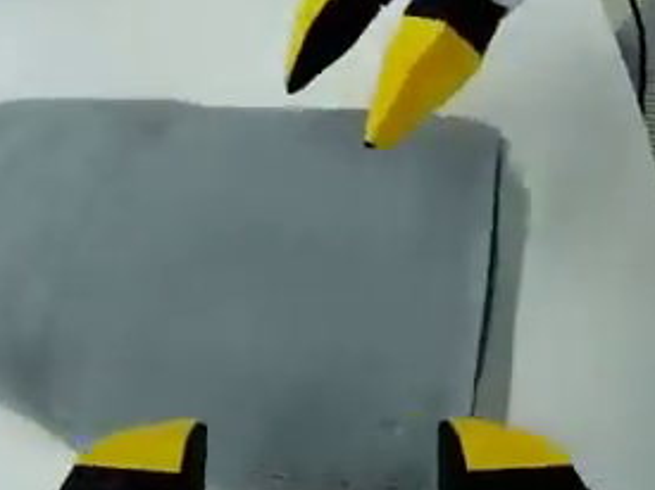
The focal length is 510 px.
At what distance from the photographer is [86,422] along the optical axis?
16.6 centimetres

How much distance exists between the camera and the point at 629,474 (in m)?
0.14

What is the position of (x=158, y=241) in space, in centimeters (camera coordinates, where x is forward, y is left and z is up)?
(21.1, 7.3, 0.1)

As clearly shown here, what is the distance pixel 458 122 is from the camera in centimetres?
22.5

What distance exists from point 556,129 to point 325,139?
123mm

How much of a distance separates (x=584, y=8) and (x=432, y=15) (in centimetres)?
25.0

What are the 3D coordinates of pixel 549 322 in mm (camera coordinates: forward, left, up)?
(182, -85, -31)

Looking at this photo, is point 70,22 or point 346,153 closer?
point 346,153

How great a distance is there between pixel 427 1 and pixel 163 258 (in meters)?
0.14

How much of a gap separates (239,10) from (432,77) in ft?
0.91

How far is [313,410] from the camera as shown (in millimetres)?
160

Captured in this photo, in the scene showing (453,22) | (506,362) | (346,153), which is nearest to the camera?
(453,22)

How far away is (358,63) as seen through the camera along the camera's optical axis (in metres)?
0.30

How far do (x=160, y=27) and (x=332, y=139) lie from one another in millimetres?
251

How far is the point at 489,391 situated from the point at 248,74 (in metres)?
0.24

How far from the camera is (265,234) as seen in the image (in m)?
0.20

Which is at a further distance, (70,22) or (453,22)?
(70,22)

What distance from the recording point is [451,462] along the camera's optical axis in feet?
0.32

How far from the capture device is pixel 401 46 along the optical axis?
15.9 cm

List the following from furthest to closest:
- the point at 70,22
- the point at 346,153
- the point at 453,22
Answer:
the point at 70,22, the point at 346,153, the point at 453,22

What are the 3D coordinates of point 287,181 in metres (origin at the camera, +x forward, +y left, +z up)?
(0.219, 0.018, 0.027)

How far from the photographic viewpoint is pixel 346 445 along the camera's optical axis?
152mm
